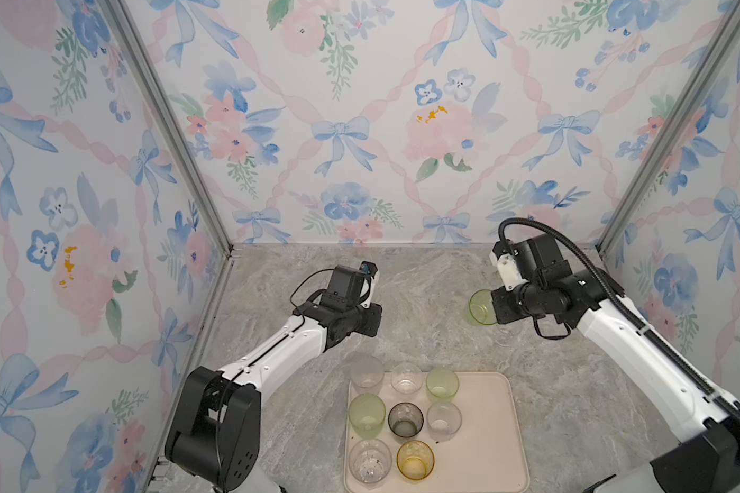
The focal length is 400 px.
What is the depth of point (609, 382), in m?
0.960
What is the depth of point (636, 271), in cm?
113.6
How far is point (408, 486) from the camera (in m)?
0.800
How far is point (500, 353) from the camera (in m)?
1.012
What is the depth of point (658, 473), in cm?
48.3
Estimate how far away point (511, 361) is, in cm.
99.5
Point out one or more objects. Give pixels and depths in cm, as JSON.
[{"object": "grey smoked plastic cup", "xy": [405, 419], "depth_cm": 87.8}]
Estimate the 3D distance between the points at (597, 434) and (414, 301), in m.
0.543
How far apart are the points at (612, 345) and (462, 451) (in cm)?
45.2
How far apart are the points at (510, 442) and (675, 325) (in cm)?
51.9
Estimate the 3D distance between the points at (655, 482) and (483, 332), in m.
0.581
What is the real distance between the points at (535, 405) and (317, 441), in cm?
50.3
